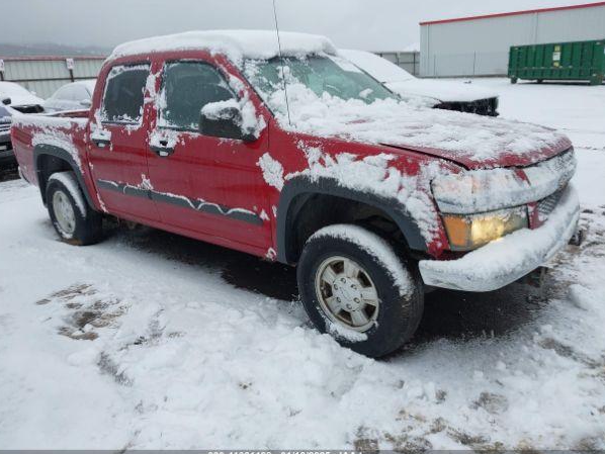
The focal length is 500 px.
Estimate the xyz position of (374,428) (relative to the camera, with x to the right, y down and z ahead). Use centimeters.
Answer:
(35, 97, 243)

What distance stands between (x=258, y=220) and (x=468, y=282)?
4.73ft

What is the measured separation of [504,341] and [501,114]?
11313 millimetres

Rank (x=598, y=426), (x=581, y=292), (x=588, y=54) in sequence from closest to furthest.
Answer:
(x=598, y=426)
(x=581, y=292)
(x=588, y=54)

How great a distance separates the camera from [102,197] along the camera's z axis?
4.61 m

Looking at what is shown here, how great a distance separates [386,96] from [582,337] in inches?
90.3

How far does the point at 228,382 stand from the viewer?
109 inches

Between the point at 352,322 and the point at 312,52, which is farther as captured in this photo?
the point at 312,52

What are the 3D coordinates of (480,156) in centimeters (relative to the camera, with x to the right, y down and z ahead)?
(92, -37, 258)

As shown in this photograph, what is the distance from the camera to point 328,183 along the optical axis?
2.84 m

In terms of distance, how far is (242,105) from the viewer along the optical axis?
3219 mm

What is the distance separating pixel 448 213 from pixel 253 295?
187 centimetres

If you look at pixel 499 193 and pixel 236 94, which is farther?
pixel 236 94

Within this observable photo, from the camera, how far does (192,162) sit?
3.54 metres

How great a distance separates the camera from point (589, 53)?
21.0 m

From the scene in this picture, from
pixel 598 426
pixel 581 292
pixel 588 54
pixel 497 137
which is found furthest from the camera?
pixel 588 54

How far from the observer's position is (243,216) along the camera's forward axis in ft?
11.2

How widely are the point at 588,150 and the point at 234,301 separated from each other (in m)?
6.83

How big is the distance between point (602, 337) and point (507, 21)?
32289 millimetres

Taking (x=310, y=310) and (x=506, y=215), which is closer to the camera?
(x=506, y=215)

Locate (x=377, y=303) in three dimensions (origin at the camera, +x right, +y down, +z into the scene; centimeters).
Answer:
(42, 43, 282)

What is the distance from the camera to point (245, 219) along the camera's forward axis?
11.2 ft

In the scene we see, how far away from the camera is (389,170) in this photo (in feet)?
8.55
